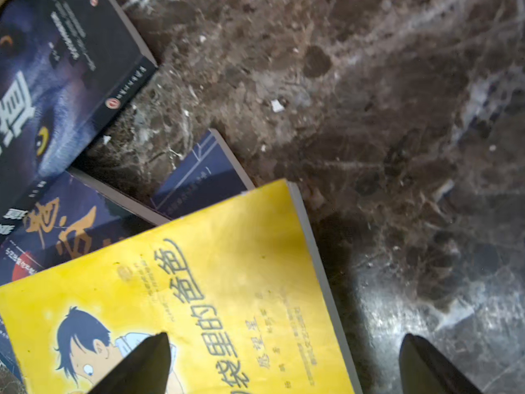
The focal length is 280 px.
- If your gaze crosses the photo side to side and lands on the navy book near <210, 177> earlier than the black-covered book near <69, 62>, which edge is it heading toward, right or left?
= left
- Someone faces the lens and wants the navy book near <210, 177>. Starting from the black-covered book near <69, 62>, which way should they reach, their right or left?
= left
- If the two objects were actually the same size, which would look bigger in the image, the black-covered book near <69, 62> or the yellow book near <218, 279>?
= the yellow book
